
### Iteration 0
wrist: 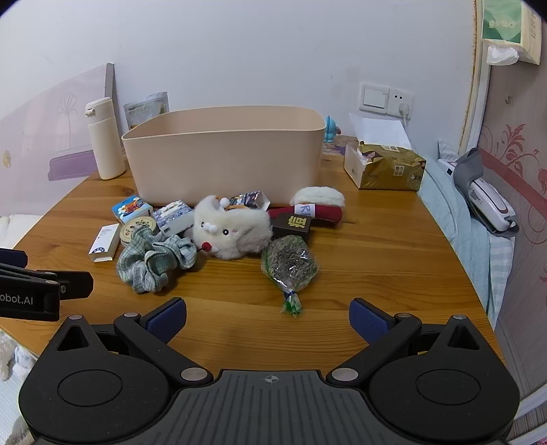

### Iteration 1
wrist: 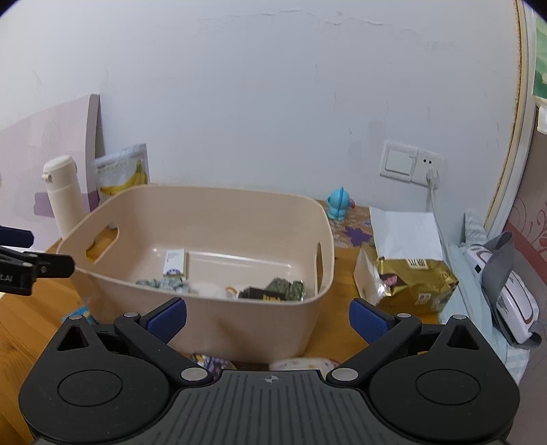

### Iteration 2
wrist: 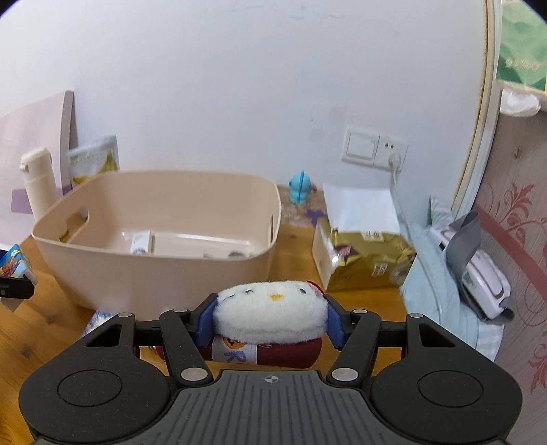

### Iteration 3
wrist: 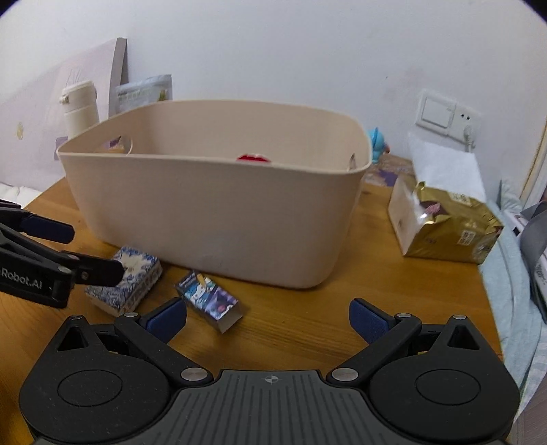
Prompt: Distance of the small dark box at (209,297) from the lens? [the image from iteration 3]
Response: 178 mm

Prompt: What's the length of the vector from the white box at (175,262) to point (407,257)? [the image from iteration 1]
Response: 328 mm

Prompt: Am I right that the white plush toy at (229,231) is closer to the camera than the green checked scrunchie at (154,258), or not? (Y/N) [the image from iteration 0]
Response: N

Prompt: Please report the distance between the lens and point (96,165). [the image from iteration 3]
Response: 151 mm

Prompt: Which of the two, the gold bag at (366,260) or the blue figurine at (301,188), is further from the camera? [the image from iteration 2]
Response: the blue figurine

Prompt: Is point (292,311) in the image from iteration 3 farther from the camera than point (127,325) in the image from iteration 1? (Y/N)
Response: Y

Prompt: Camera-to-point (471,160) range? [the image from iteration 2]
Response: 534 mm

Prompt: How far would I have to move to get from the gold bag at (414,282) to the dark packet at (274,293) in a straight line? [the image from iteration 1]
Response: 174 mm

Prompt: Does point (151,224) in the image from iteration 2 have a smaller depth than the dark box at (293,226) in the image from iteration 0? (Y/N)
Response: N

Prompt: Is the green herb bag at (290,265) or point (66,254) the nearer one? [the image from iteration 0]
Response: the green herb bag at (290,265)

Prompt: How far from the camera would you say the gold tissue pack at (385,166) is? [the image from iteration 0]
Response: 380 mm

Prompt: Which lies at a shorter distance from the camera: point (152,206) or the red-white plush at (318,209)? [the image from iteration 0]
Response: the red-white plush at (318,209)

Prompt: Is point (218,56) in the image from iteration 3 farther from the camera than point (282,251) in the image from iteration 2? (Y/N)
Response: Y

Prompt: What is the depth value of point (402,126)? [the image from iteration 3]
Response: 473 mm

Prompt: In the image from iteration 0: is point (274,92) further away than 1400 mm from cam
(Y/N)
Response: N

